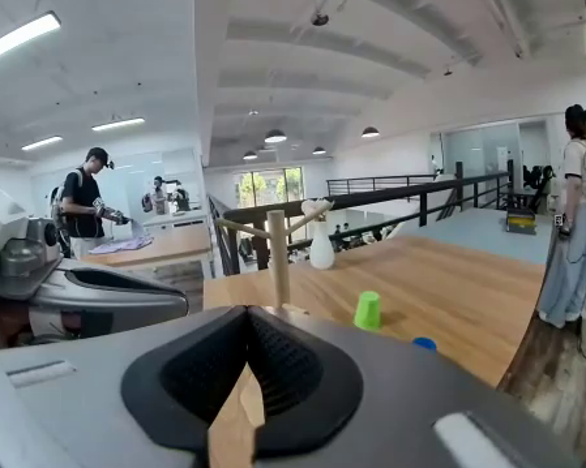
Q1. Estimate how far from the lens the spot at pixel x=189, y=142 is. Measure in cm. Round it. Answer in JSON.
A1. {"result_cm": 438}

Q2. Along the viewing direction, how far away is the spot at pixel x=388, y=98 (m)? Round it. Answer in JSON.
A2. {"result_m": 5.27}

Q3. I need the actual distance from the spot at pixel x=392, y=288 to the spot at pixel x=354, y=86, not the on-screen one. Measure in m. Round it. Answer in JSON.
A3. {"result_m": 6.08}

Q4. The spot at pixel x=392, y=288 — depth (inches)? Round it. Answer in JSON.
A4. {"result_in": 26}

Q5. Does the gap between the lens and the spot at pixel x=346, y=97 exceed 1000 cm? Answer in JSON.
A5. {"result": false}

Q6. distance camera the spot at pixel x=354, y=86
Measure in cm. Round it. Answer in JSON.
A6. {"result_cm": 473}

